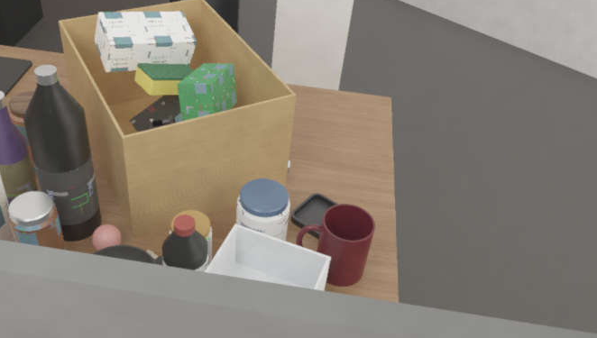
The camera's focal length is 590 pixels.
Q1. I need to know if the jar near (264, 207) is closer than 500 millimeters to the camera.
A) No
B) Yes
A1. A

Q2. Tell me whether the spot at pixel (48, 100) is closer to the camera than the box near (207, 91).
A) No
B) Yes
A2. B

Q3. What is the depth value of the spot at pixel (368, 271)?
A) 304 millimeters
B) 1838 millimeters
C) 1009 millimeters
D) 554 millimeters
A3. C

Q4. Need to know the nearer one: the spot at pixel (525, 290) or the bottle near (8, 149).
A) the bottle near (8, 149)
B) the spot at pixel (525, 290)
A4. A

